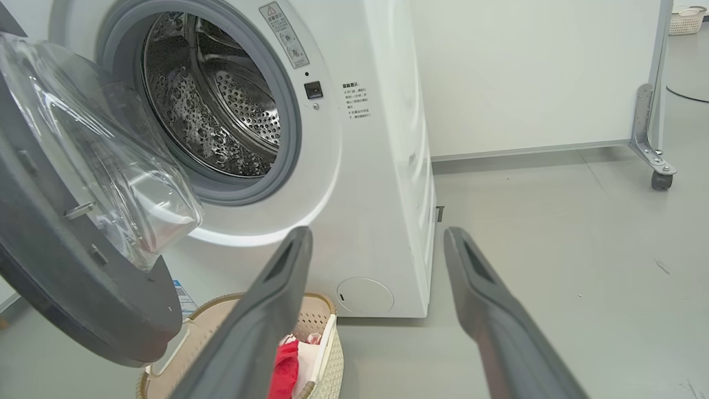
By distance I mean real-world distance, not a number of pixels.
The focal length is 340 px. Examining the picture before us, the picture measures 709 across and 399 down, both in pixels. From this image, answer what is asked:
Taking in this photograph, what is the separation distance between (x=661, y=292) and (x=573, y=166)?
0.553 m

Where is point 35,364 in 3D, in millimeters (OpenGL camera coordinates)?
(-862, -442, -833)

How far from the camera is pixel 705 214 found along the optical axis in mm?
722

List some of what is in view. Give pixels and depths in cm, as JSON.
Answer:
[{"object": "white partition", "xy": [530, 55], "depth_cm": 92.6}]

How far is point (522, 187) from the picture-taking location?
40.05 inches

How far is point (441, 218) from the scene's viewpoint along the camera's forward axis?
977 mm

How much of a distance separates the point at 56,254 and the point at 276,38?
14.08 inches

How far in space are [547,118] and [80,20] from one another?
42.80 inches

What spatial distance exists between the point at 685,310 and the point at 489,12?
811mm

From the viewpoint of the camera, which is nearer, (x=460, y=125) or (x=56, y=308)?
(x=56, y=308)

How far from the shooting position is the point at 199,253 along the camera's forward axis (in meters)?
0.676

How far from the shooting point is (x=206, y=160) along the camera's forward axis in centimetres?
64.2

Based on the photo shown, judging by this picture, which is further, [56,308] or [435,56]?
[435,56]

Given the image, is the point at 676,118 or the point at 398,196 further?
the point at 676,118

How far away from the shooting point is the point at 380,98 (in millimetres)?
452

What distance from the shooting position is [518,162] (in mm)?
1157

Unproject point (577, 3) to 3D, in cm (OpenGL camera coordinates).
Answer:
(55.6, 49.3, -84.4)

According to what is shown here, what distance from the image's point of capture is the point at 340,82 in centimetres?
45.3
